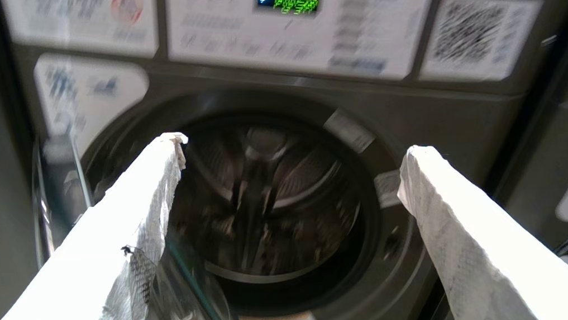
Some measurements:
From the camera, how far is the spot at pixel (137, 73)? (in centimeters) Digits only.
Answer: 42.1
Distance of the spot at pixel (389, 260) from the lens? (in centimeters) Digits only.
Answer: 63.1
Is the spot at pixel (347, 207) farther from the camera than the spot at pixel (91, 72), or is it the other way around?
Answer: spot at pixel (347, 207)
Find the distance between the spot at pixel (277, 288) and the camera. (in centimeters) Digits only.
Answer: 66.1
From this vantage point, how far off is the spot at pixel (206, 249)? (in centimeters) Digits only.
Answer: 60.1
